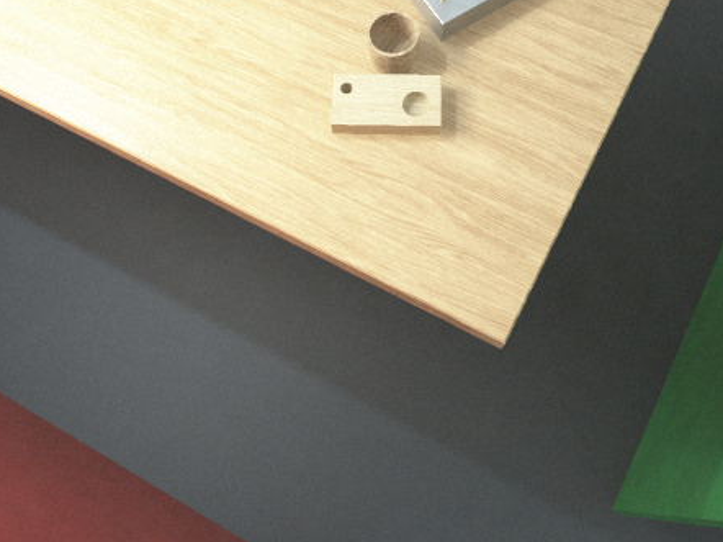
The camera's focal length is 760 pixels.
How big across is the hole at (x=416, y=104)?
roughly 0.027 m
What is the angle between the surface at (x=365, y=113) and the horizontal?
roughly 0°
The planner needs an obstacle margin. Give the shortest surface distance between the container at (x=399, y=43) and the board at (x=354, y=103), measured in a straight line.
roughly 0.009 m
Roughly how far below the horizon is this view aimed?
roughly 74°
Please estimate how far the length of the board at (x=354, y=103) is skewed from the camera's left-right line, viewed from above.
roughly 2°
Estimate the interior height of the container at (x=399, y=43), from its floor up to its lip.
roughly 0.030 m
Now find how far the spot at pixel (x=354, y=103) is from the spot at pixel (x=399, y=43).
roughly 0.087 m
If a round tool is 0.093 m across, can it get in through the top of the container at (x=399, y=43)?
no
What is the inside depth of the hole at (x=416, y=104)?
roughly 0.010 m
